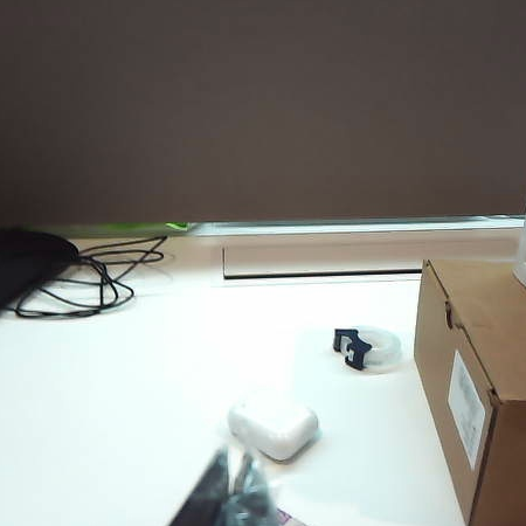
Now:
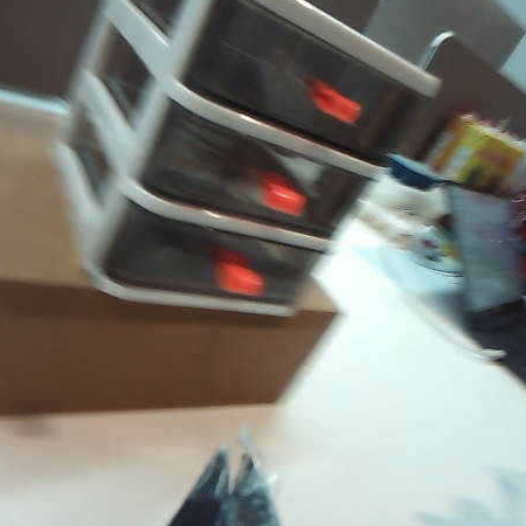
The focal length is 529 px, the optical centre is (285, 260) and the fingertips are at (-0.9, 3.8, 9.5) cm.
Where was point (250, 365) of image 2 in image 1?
out of view
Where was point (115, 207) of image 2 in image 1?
out of view
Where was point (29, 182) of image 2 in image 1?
[511, 304]
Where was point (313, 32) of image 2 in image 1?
out of view
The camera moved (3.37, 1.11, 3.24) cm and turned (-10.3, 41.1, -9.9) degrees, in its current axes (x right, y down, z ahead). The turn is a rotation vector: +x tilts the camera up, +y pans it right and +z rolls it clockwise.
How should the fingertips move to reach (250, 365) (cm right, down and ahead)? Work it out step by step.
Same point in image 1: out of view, so can't triangulate
Depth by eye ≈ 35.7 cm
Right of the camera = (x - centre x) × depth / focal length = (250 - 285) × 35.7 / 529 = -2.4 cm
Down from the camera = (y - centre y) × depth / focal length = (365 - 260) × 35.7 / 529 = 7.1 cm
From the fingertips = (right, down, depth) - fingertips = (-2.4, 7.1, 35.7) - (-0.9, 3.8, 9.5) = (-1.5, 3.3, 26.2) cm
Is that point where the fingertips would close? no
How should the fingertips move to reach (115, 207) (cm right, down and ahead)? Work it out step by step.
Same point in image 1: out of view, so can't triangulate
Depth by eye ≈ 24.6 cm
Right of the camera = (x - centre x) × depth / focal length = (115 - 285) × 24.6 / 529 = -7.9 cm
Down from the camera = (y - centre y) × depth / focal length = (207 - 260) × 24.6 / 529 = -2.5 cm
From the fingertips = (right, down, depth) - fingertips = (-7.9, -2.5, 24.6) - (-0.9, 3.8, 9.5) = (-7.0, -6.3, 15.1) cm
Is that point where the fingertips would close? no
